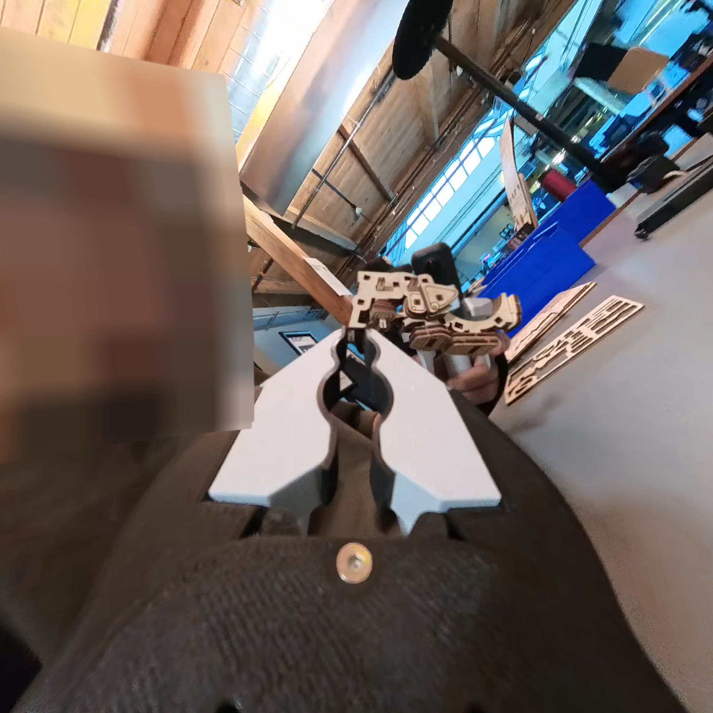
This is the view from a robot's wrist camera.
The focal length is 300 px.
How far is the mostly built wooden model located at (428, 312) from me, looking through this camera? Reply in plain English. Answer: The mostly built wooden model located at (428, 312) sits about 0.14 m away.
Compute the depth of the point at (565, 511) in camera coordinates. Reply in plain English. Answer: The point at (565, 511) sits about 0.06 m away.
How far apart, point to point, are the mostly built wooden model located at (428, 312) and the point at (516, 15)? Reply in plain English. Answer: I'd say 7.64 m.
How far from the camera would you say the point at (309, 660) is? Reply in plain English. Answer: Maybe 0.04 m.
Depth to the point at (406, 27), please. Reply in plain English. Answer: It's 1.39 m away.
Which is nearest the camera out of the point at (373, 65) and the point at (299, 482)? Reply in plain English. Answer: The point at (299, 482), by the look of it.
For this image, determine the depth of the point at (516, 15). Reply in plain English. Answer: Looks like 4.82 m.
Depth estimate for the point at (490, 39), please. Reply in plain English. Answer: Depth: 4.52 m.
